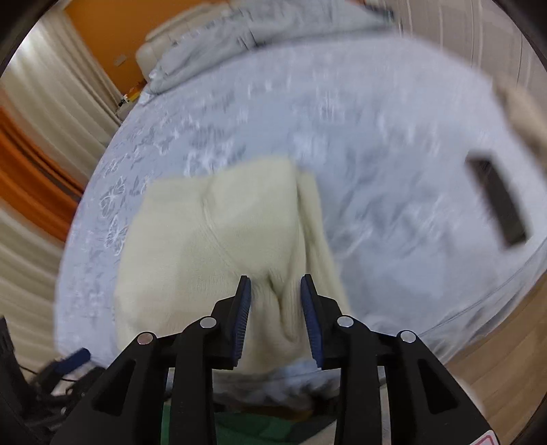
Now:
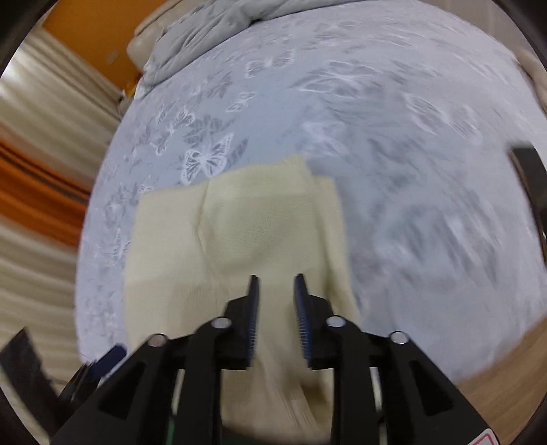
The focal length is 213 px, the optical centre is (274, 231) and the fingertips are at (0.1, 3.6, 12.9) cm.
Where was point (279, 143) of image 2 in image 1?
[272, 150]
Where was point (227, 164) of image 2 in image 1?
[227, 164]
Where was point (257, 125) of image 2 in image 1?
[255, 136]
